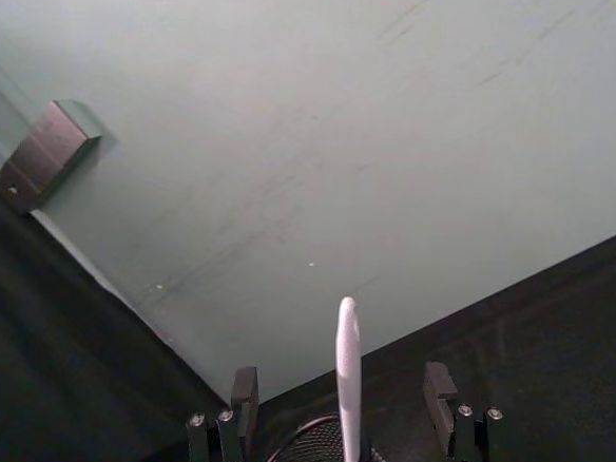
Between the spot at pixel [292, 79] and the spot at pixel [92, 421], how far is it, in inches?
30.6 inches
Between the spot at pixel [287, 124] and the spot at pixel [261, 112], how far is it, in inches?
2.0 inches
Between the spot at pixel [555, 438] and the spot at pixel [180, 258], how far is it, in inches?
29.1 inches
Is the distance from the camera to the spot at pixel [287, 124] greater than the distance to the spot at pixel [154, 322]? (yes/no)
no
